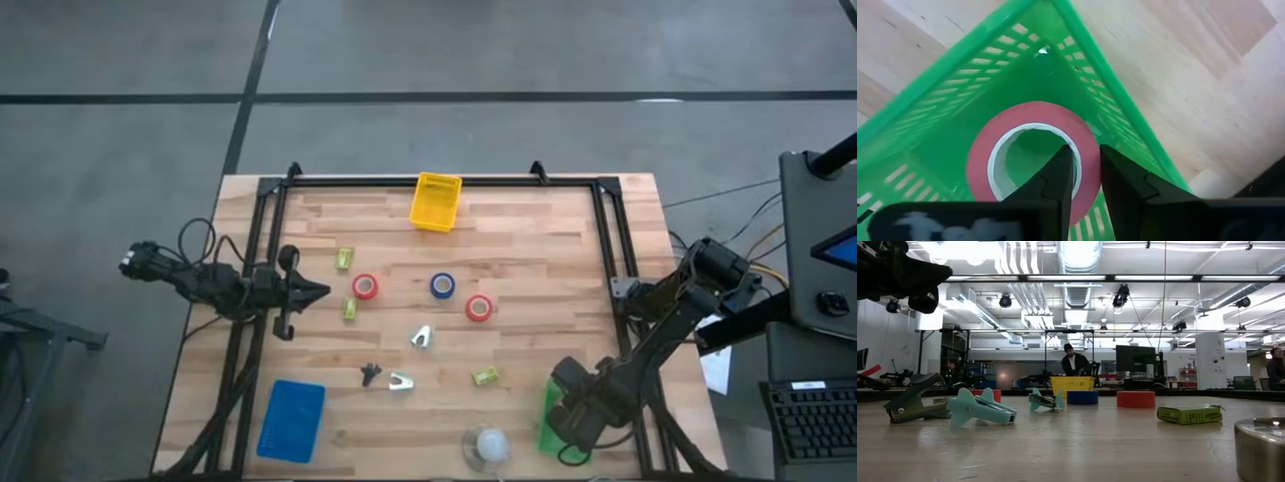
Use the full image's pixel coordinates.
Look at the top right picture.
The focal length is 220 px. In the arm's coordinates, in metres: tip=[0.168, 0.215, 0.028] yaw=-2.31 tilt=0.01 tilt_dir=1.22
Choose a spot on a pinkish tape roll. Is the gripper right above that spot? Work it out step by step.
Pinkish tape roll: pixel (984, 161)
Spot straight below the gripper: (1091, 157)
Gap right in the picture ≈ -0.049 m
Gap up in the picture ≈ 0.004 m
Picture right, in the arm's axes = (cos(yaw), sin(yaw)) = (cos(-2.31), sin(-2.31)) = (-0.674, -0.739)
Picture up, in the arm's axes = (-sin(yaw), cos(yaw)) = (0.739, -0.674)
Move = gap right × picture right + gap up × picture up = -0.049 × (-0.674, -0.739) + 0.004 × (0.739, -0.674) = (0.036, 0.034) m
Goal = tip + move = (0.168, 0.215) + (0.036, 0.034) = (0.204, 0.249) m
Distance to move = √(0.036² + 0.034²) = 0.050 m
Lined up (within 0.02 m)? 0.050 ≥ 0.02, so no
